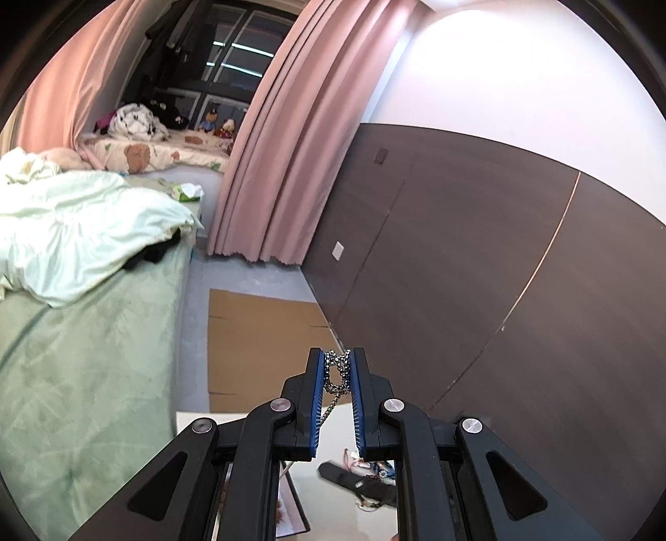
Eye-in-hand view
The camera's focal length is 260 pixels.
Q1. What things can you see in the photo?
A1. There is a bed, pale bedding, pink curtains, a window, a flat piece of brown cardboard, dark wall panels, a chain and a black gripper.

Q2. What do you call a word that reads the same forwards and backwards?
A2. It is called a palindrome.

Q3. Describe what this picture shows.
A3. A black gripper holds a metal chain in a bedroom with a green-covered bed, pink curtains, a window and a dark panelled wall.

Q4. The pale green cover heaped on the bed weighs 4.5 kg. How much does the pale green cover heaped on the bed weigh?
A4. It weighs 4.5 kg.

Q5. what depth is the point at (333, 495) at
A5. 11.9 inches.

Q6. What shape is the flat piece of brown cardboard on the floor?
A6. Roughly rectangular

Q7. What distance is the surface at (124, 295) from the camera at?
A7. 17.5 inches.

